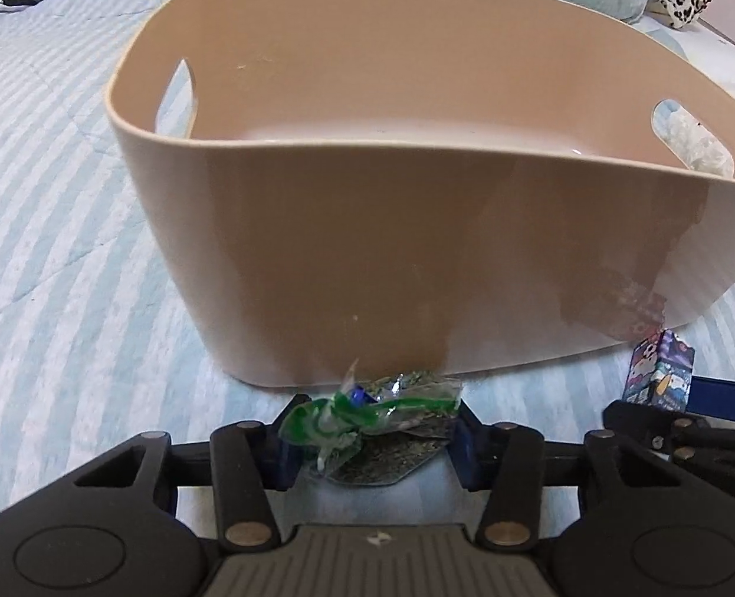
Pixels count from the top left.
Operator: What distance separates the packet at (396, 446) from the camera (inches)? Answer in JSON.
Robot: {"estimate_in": 5.2}
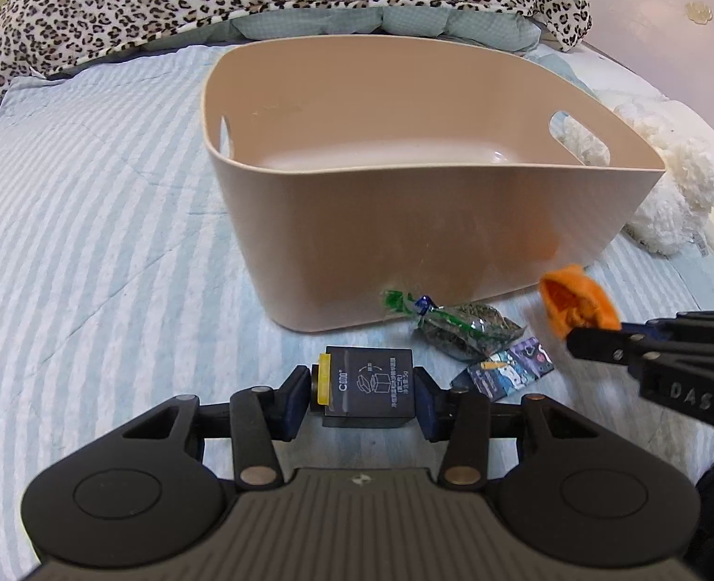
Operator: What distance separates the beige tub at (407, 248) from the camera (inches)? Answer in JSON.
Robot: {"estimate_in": 5.4}
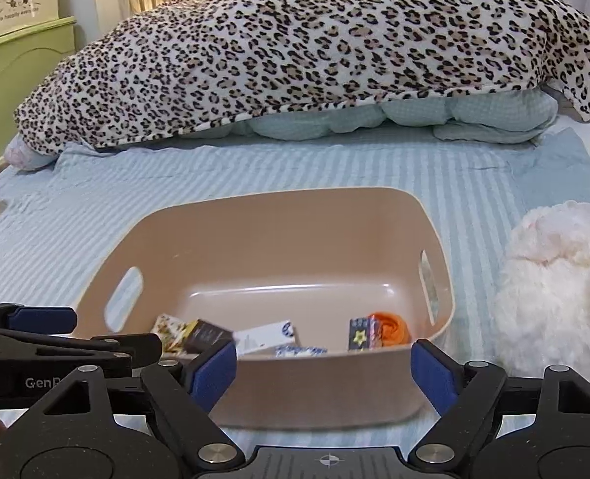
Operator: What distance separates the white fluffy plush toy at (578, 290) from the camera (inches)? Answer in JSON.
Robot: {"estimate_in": 9.4}
